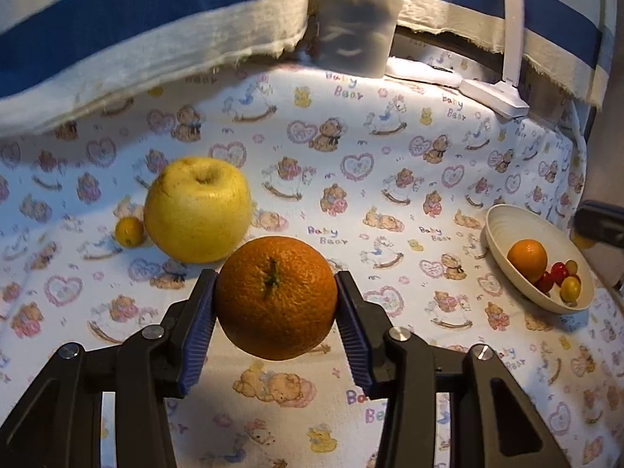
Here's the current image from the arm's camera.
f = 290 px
If a cloth were dragged sideways across the view toward the left, which would be the final one it met, the orange located at column 275, row 296 or the small yellow fruit located at column 129, row 229?
the small yellow fruit

Suppose the right arm holds the big yellow fruit located at column 198, row 208 and the left arm holds the orange located at column 275, row 296, each across its width. Which arm has its fingers farther apart, right arm or left arm?
right arm

A curtain drawn across the picture starting from the right side would cover which first, the small yellow fruit located at column 129, row 229 or the orange located at column 275, row 296?
the orange

If something moved straight from the lens to each object at the same pace, which trip, to the orange located at column 275, row 296 or the small yellow fruit located at column 129, row 229, would be quicker?
the orange

